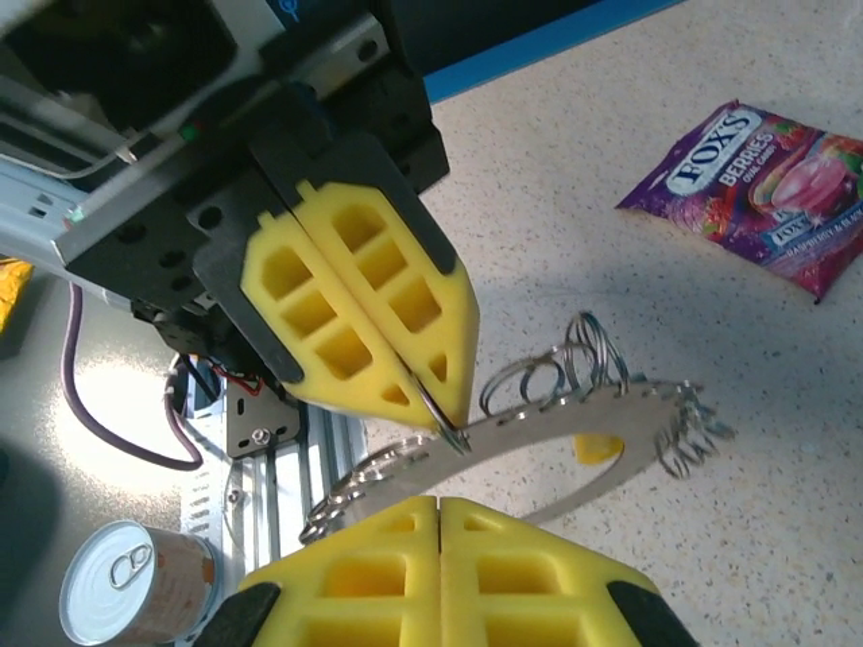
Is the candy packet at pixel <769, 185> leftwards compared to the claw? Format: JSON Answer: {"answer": false}
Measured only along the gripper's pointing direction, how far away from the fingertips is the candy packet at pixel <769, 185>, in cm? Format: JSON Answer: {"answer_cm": 32.2}
